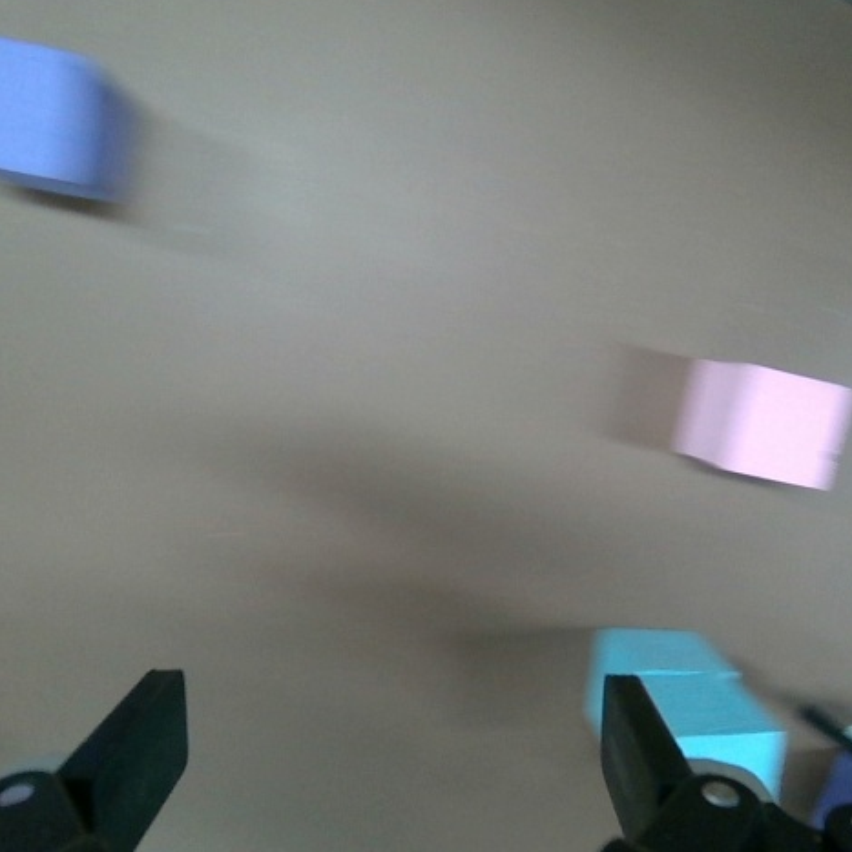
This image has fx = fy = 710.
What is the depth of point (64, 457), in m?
0.410
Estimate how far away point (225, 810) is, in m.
0.453
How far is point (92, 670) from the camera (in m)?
0.431
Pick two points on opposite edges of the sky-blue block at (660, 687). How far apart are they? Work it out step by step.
Real size ~ 12.2 cm
Endpoints: (591, 661), (782, 733)
Size in the image = sqrt((782 - 591)**2 + (733 - 661)**2) = 204 px
